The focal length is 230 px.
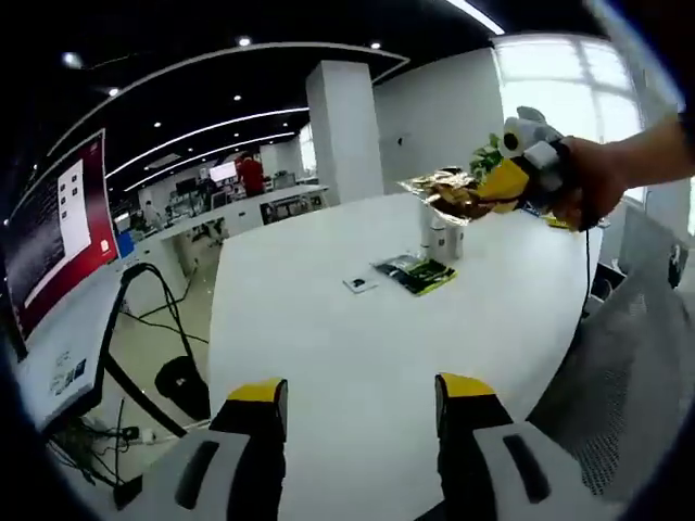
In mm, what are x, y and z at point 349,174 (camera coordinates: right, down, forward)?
(-114, -1293, 2772)

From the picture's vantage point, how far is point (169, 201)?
367.1cm

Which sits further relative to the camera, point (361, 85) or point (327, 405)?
point (361, 85)

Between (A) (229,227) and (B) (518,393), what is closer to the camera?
(B) (518,393)

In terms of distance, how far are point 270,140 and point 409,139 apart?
4201 mm

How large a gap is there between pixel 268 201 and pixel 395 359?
2400 mm

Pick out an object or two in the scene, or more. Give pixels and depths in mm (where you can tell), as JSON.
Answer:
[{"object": "dark square", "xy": [357, 283], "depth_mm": 455}, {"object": "broad white round-edged table", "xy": [358, 358], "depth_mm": 285}, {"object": "white square pillar", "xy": [344, 129], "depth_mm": 2501}, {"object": "crinkled gold foil wrapper", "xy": [445, 193], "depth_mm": 148}, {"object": "flat green-and-black printed packet", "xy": [416, 274], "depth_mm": 452}, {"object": "red-and-white screen", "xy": [60, 232]}]

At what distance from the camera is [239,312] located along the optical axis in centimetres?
41.3

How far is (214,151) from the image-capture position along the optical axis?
4.561 m

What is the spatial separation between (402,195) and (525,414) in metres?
1.263

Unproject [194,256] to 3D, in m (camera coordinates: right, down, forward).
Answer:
(-2.625, -0.284, 3.017)

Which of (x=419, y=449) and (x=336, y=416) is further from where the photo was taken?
(x=336, y=416)

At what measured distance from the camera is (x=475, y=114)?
78.23 inches

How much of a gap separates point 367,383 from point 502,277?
343 mm

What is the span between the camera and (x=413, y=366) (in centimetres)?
26.1

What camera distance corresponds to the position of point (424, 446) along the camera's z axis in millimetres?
166

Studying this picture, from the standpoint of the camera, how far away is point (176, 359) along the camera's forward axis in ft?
2.860

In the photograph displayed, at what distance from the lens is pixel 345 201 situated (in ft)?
9.485
